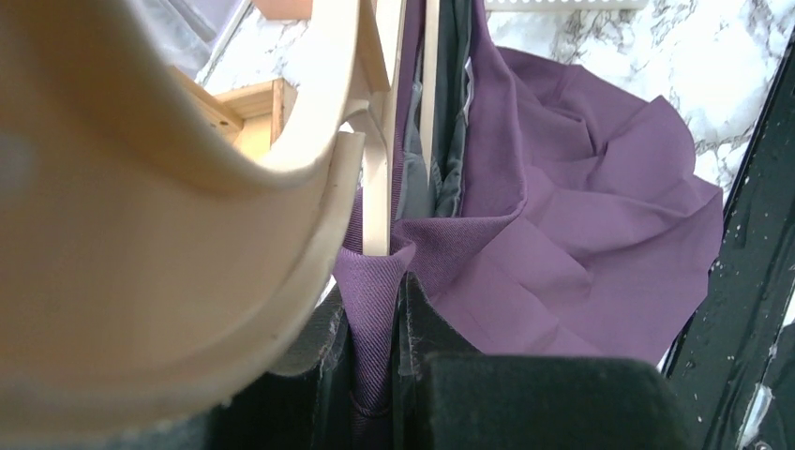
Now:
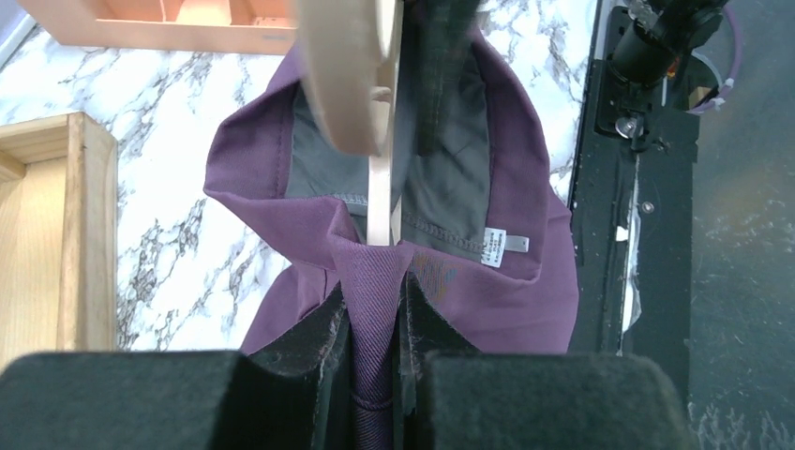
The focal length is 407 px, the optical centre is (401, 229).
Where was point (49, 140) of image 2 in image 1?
[259, 101]
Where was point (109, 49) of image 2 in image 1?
[300, 21]
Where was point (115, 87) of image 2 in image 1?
[304, 54]
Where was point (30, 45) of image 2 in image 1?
[246, 22]
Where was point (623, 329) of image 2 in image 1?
[784, 323]
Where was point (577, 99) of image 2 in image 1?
[776, 54]
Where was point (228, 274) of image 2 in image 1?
hidden
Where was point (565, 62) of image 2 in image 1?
[768, 7]
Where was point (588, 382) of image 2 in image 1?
on the gripper
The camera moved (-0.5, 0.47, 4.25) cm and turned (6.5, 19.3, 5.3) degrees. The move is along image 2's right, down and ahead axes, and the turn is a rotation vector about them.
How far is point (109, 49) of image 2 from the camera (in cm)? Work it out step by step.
Match in image 1: (300, 21)
Lens distortion: small
Without the rotation = (300, 21) rotated by (-6.5, -19.3, -5.3) degrees = (125, 66)
Disparity in y = 66 - 49 = 17 px
Pixels from centre = 66 - 229 = -163 px
Depth = (focal length * move down - pixels from centre * move ahead) / disparity = (407 * 0.47 - (-163) * 4.25) / 17 = (191.29 - (-692.75)) / 17 = 884.04 / 17 = 52.0 cm
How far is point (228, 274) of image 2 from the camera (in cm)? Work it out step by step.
Match in image 1: hidden, so can't triangulate
Estimated depth: about 40.8 cm
